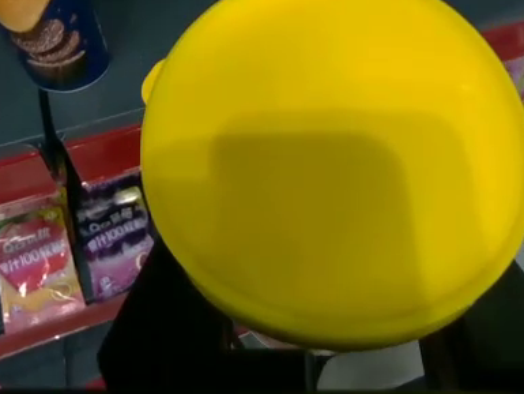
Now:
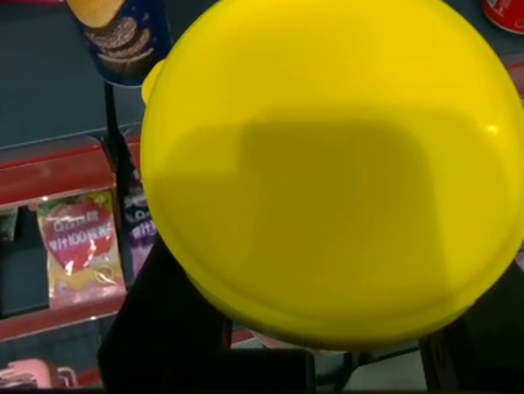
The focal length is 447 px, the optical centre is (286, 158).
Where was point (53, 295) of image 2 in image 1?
[8, 319]
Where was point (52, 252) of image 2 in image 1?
[3, 275]
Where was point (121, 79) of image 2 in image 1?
[55, 84]
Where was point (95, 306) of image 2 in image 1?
[56, 325]
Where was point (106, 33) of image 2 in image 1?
[33, 37]
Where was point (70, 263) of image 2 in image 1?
[23, 285]
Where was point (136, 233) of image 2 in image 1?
[92, 247]
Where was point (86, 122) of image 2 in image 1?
[20, 129]
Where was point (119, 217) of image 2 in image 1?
[72, 232]
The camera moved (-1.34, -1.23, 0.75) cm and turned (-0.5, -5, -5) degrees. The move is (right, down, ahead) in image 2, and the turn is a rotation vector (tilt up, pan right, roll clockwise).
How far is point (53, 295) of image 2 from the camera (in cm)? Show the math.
In image 1: (8, 319)
Lens distortion: too large to triangulate
Depth by eye ≈ 65.8 cm
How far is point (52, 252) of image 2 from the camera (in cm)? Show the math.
In image 1: (3, 275)
Lens distortion: too large to triangulate
Depth by eye ≈ 67.5 cm
